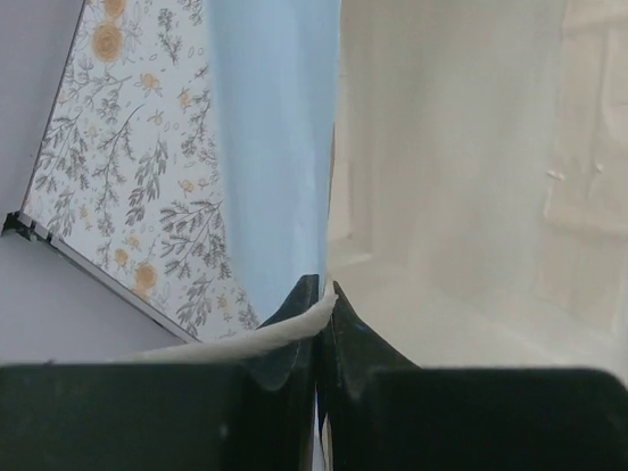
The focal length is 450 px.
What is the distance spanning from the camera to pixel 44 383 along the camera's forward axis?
0.033 m

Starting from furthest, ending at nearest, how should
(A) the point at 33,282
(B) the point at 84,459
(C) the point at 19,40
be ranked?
(A) the point at 33,282 → (C) the point at 19,40 → (B) the point at 84,459

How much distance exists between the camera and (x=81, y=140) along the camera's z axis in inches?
20.11

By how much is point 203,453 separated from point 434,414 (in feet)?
0.053

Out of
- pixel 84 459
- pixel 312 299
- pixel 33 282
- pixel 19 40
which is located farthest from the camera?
pixel 33 282

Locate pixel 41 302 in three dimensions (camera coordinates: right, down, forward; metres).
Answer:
(-0.311, 0.076, 0.513)

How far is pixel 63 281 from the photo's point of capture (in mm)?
562

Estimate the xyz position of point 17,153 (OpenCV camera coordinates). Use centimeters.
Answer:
(-35.1, -9.8, 53.1)

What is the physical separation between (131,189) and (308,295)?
43.1 cm

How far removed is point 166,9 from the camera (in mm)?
448

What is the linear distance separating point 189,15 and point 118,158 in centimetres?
17.2

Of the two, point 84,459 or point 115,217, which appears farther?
point 115,217

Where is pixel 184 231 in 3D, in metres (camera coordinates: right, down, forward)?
(-0.139, -0.004, 0.485)

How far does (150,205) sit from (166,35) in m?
0.177

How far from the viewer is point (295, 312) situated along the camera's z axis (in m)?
0.108

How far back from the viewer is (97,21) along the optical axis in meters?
0.477

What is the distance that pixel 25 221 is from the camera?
585 millimetres

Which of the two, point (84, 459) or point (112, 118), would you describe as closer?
point (84, 459)

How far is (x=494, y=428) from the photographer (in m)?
0.030

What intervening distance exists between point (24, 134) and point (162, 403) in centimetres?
60.5

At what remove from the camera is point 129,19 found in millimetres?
464

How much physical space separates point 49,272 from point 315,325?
0.572 metres
